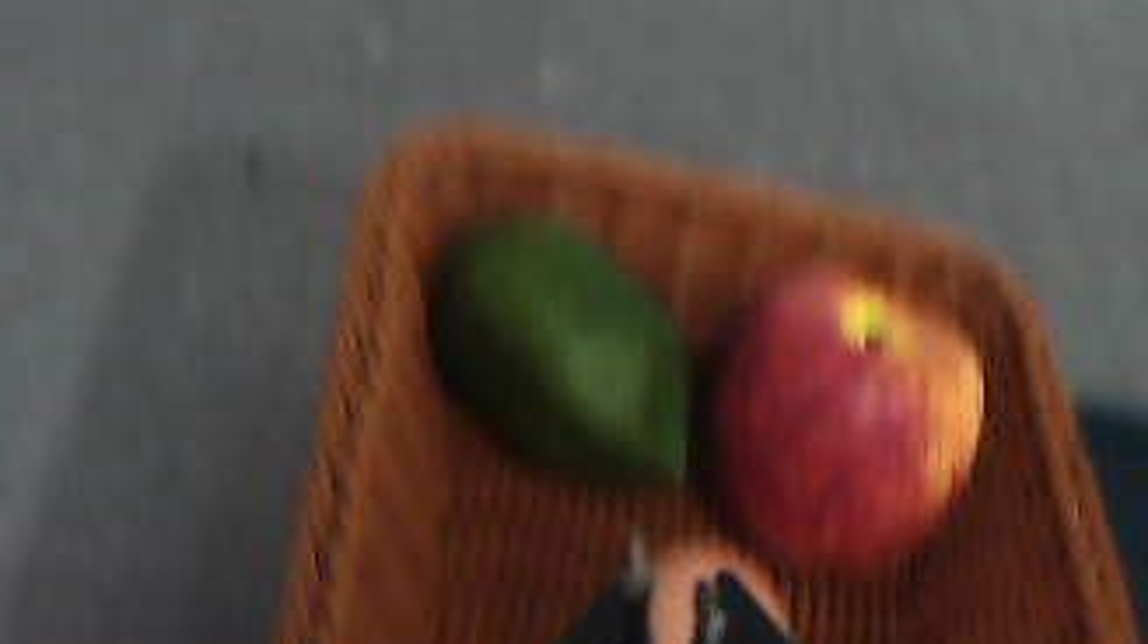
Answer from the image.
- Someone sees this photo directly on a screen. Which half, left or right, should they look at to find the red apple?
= right
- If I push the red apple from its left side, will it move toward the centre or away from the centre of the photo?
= away from the centre
